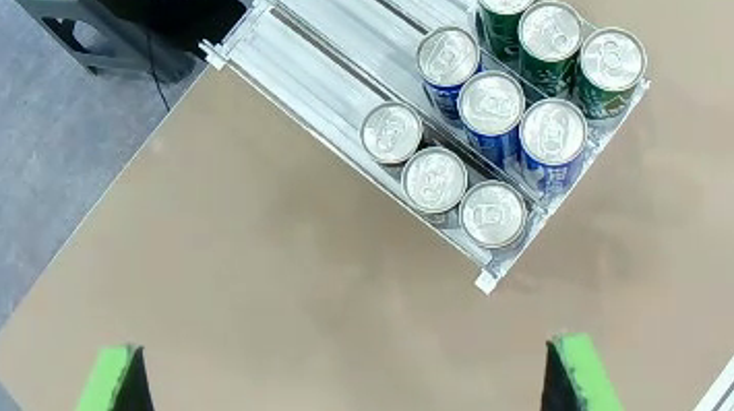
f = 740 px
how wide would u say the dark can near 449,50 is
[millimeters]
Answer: 44
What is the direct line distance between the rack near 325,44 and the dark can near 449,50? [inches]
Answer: 8.2
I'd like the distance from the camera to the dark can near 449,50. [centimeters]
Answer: 57.9
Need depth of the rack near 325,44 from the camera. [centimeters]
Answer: 76.0
